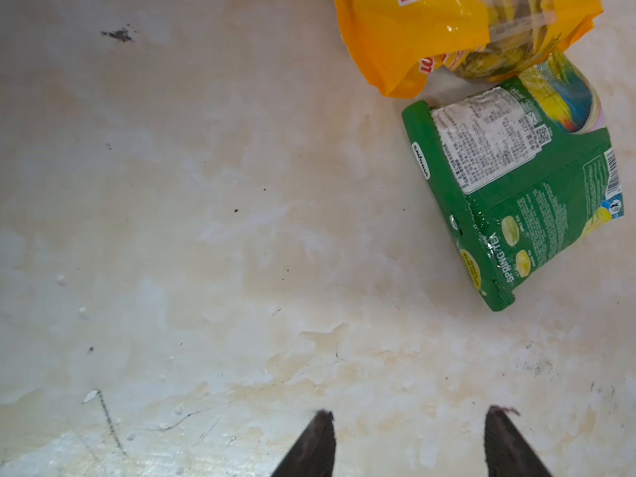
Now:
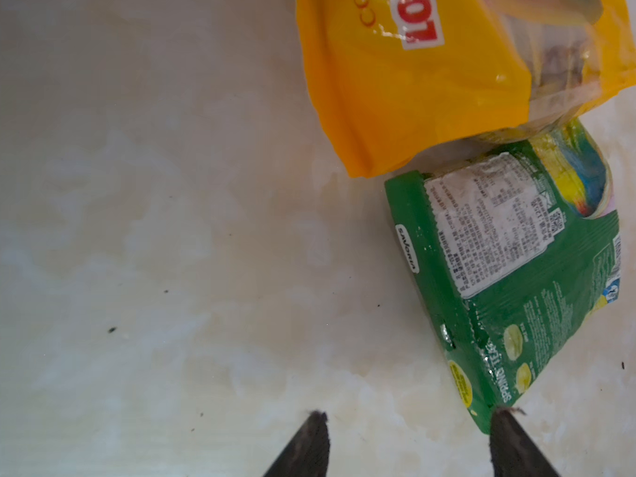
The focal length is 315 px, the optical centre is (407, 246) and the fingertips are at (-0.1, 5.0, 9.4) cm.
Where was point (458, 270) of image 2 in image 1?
[459, 172]
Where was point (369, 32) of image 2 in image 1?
out of view
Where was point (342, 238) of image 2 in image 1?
[374, 159]
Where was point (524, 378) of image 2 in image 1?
[523, 262]
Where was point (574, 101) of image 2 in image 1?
[531, 25]
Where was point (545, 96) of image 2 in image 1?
[503, 23]
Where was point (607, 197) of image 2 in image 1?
[594, 117]
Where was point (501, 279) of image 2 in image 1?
[496, 179]
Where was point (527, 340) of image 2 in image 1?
[523, 230]
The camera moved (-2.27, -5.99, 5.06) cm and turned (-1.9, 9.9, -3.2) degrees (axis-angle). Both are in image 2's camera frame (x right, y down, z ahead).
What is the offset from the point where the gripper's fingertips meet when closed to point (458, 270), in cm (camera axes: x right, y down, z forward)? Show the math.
Same point in image 1: (459, 172)
Lens distortion: small
Without the rotation = (459, 172) rotated by (1.9, -9.9, 3.2) degrees = (409, 164)
Shift in y = 164 - 270 = -106 px
Pixels from centre = 164 - 246 = -82 px
Depth = (focal length * move down - pixels from centre * move ahead) / shift = (315 * (-5.99) - (-82) * 5.06) / (-106) = (-1886.85 - (-414.92)) / (-106) = -1471.93 / (-106) = 13.9 cm
Right of the camera = (x - centre x) * depth / focal length = (458 - 407) * 13.9 / 315 = 2.3 cm
Down from the camera = (y - centre y) * depth / focal length = (270 - 246) * 13.9 / 315 = 1.1 cm
Offset = (right, down, depth) - fingertips = (2.3, 1.1, 13.9) - (-0.1, 5.0, 9.4) = (2.4, -3.9, 4.5) cm
Between the fingers? no
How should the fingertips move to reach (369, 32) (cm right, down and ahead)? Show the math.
Same point in image 1: out of view, so can't triangulate
Estimated depth: about 9.7 cm
Right of the camera: about -1.2 cm
Down from the camera: about -6.2 cm
Offset = (right, down, depth) - fingertips = (-1.2, -6.2, 9.7) - (-0.1, 5.0, 9.4) = (-1.1, -11.2, 0.3) cm
Between the fingers? no
